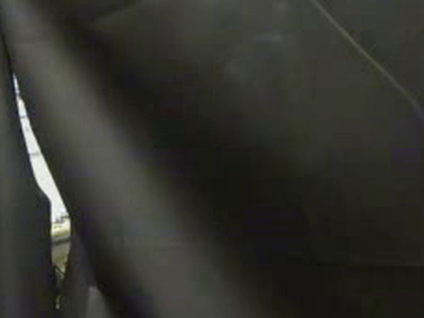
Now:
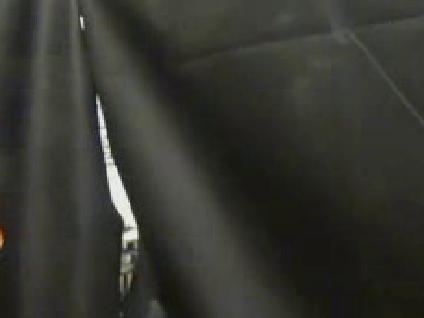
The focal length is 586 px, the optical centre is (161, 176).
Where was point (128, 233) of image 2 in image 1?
[57, 215]
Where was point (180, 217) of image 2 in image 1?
[109, 191]
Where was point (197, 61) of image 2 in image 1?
[111, 18]
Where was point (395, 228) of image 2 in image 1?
[348, 186]
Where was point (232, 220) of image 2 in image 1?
[163, 192]
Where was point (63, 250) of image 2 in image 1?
out of view
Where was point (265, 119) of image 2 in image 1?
[190, 74]
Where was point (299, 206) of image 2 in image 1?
[235, 169]
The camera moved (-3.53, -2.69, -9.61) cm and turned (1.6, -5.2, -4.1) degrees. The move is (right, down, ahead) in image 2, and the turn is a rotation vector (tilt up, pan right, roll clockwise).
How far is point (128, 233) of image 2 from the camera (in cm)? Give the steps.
Same point in image 1: (57, 215)
Lens distortion: too large to triangulate
Depth ≈ 112.8 cm
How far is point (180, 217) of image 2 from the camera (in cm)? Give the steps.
Same point in image 1: (109, 191)
Lens distortion: too large to triangulate
Depth ≈ 94.8 cm
